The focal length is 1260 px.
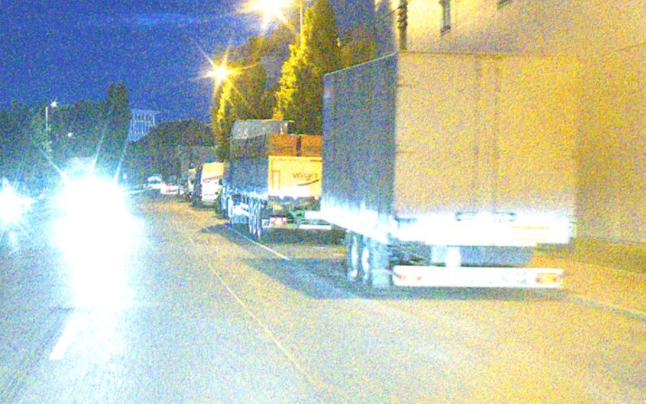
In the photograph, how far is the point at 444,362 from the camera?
11.0 m

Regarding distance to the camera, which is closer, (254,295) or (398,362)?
(398,362)

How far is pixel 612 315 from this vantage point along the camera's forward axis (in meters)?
15.5

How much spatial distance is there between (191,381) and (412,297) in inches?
327

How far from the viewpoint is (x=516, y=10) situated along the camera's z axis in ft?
111

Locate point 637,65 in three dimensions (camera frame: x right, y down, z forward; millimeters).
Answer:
(6267, -2614, 26003)

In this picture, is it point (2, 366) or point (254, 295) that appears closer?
point (2, 366)

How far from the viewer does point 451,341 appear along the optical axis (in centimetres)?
1252

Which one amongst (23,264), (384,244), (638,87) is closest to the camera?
(384,244)

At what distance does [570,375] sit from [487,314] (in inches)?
184

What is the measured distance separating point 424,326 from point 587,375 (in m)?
3.29

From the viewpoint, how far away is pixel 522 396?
30.9 ft

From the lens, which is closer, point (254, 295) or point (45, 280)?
point (254, 295)

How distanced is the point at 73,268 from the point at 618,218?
38.0ft

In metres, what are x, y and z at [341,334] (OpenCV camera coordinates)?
(0.18, 1.27, 12.80)

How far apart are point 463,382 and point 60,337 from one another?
4277mm

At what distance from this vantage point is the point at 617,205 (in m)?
27.2

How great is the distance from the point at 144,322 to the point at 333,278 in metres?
7.38

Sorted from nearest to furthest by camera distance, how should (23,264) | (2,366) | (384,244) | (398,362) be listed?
1. (2,366)
2. (398,362)
3. (384,244)
4. (23,264)

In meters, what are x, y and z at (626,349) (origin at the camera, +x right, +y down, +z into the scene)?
(2.84, 1.32, 12.27)

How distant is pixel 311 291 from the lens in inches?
714

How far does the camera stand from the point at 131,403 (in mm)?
8704

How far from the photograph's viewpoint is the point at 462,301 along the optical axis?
16.9 meters
